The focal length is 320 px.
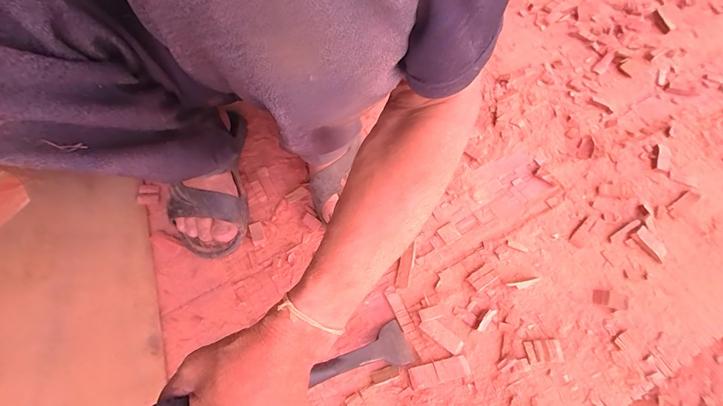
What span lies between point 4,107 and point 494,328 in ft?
1.519

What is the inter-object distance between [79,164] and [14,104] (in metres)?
0.067

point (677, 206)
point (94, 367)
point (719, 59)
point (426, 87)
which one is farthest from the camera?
point (719, 59)

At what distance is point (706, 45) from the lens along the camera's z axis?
1.857 feet

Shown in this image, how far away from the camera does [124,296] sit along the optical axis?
0.409m

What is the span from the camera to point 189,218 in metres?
0.447

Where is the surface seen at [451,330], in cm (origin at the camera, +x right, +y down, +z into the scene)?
(11.2, 15.8, 39.8)

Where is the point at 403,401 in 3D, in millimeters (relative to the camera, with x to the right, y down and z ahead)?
(48, 228, 367)

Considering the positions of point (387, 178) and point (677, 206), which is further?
point (677, 206)

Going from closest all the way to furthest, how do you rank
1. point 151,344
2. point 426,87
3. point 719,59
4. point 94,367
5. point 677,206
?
1. point 426,87
2. point 94,367
3. point 151,344
4. point 677,206
5. point 719,59

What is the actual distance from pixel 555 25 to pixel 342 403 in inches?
28.64

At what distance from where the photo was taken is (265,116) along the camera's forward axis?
21.70 inches

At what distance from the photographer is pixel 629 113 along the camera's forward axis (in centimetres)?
52.4

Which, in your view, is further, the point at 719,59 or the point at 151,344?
the point at 719,59

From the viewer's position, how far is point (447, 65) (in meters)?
0.178

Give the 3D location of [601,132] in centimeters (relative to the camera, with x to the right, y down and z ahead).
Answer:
(37.9, -11.1, 50.6)

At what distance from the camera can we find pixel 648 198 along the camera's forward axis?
44.9 cm

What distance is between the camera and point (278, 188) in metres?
0.501

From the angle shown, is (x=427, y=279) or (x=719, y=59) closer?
(x=427, y=279)

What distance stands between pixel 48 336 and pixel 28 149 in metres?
0.255

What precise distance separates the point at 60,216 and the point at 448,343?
19.93 inches

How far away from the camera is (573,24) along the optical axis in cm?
60.3

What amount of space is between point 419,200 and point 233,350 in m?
0.174
